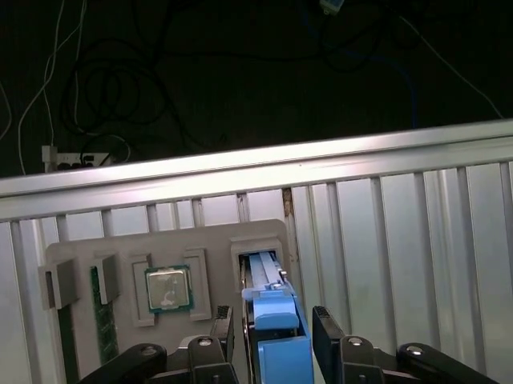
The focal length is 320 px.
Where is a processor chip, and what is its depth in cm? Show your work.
Location: (167, 288)
Opposite edges: (166, 267), (171, 310)
Apparent size = √((171 − 166)² + (310 − 267)²) = 43 px
Physical size ≈ 3.6 cm
Distance = focal length × physical size / apparent size = 320 × 3.6 / 43 = 26.8 cm
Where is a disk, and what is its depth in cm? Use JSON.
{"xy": [263, 276], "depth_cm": 17.9}
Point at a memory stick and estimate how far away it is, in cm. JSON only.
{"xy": [99, 319], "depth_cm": 24.5}
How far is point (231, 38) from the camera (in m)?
1.091
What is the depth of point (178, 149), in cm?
110.5
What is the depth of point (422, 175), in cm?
28.3
